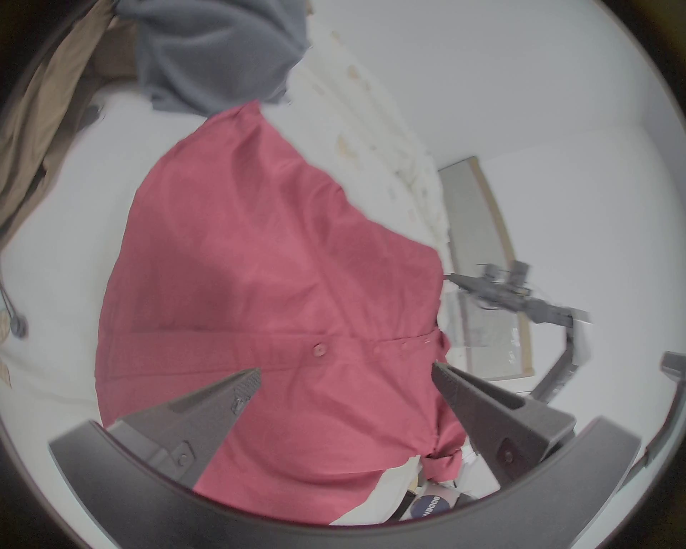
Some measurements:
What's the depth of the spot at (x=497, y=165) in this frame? 1009mm
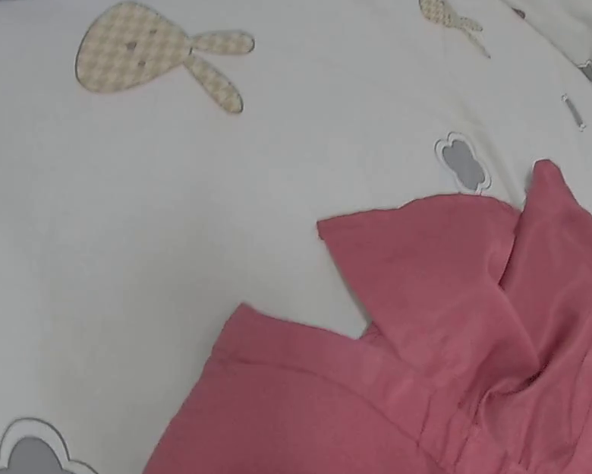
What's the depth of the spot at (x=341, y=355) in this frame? 138mm
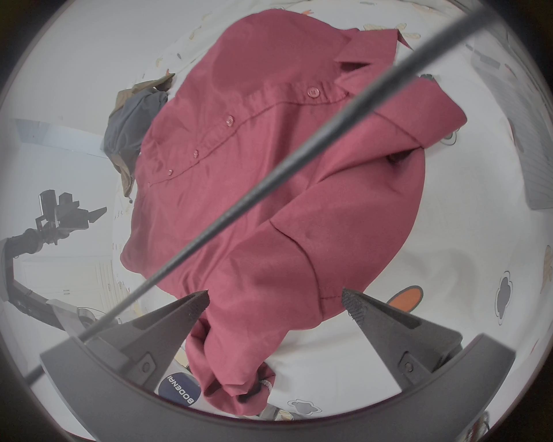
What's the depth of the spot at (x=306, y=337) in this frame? 116mm
